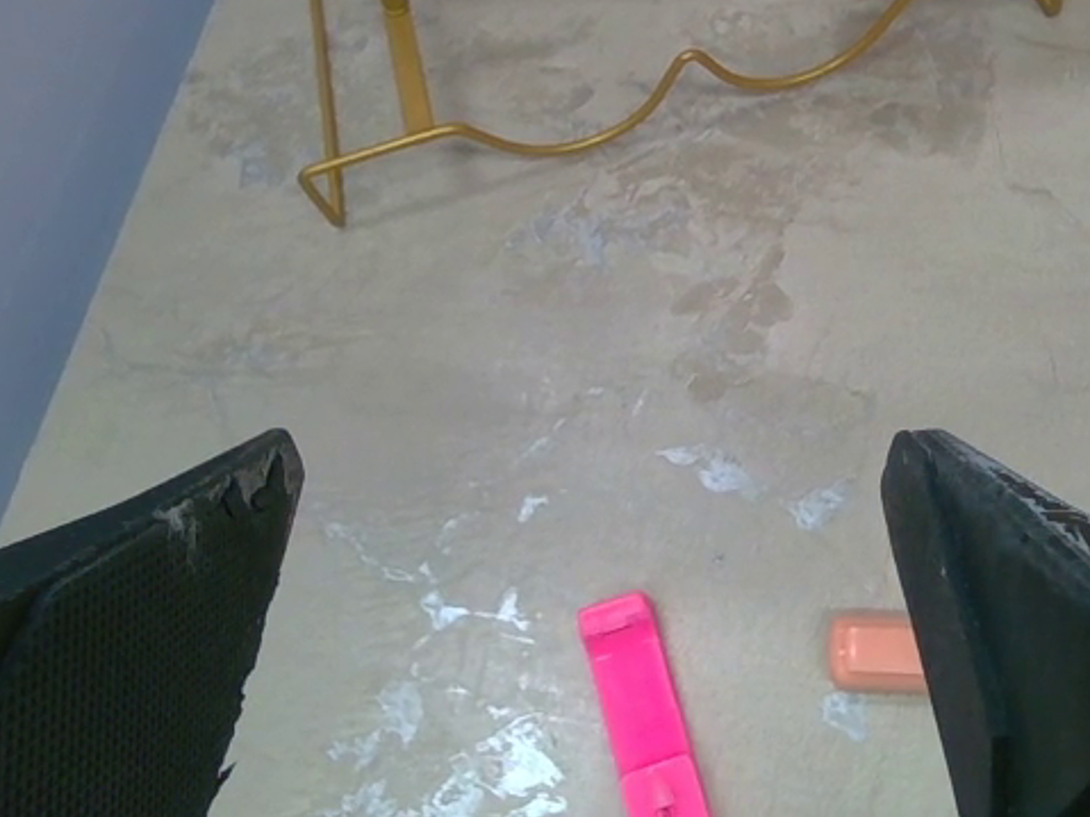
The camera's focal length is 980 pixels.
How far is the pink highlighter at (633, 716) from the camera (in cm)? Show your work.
True size: about 2.6 cm
Edge pixels: (605, 724), (680, 704)
Apparent size = sqrt((680 - 605)^2 + (724 - 704)^2) = 78 px
Depth = focal length * true size / apparent size = 980 * 2.6 / 78 = 32.7 cm
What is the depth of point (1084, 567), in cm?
9.1
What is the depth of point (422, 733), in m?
0.339
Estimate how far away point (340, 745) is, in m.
0.340
